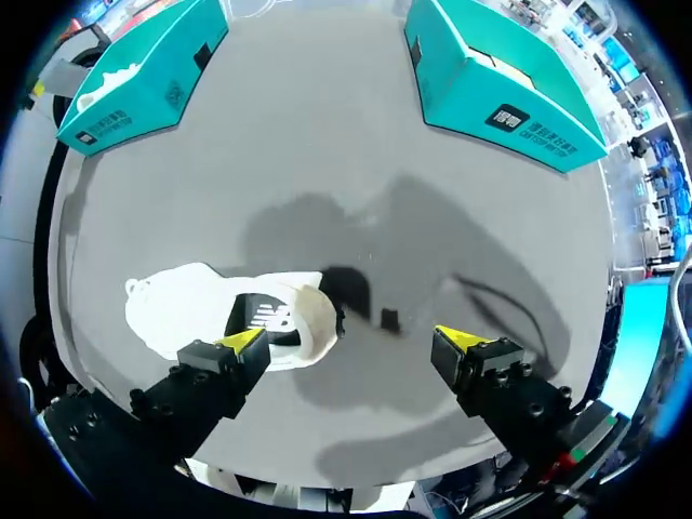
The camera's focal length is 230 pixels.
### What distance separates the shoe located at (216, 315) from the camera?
24.7 cm

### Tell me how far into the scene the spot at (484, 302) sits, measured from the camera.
27.7 cm

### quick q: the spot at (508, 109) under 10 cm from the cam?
No

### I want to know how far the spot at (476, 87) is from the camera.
18.9 cm

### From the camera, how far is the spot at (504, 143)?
28.8 cm

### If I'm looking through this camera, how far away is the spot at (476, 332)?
27.2 cm

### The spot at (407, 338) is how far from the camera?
26.4 cm

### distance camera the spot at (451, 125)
28.1 cm

